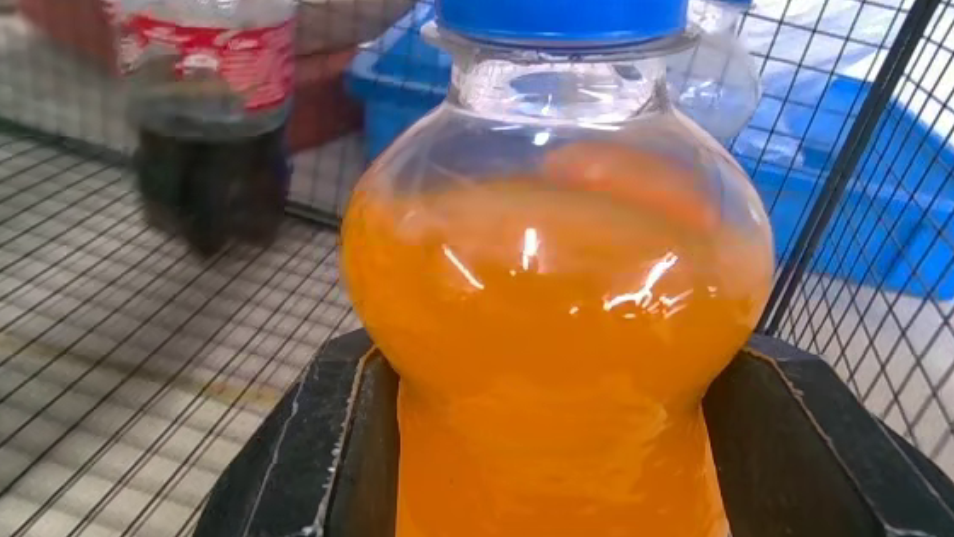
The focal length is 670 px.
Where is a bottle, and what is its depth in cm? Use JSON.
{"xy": [557, 263], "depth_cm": 7.3}
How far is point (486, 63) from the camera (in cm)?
7.5
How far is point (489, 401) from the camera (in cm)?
7.7
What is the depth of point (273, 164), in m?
0.280
